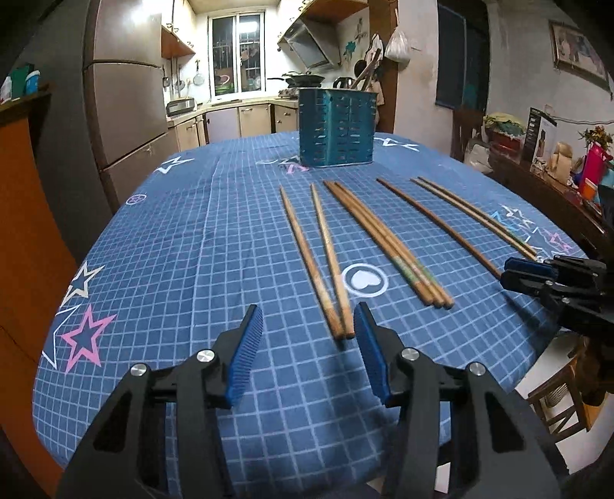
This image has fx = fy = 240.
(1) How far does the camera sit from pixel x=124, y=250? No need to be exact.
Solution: 8 inches
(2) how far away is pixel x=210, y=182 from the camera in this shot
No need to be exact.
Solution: 14 inches
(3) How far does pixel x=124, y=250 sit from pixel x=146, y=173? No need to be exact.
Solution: 27 inches
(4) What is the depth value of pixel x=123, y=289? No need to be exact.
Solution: 7 inches
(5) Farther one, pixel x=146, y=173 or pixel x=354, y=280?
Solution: pixel x=146, y=173
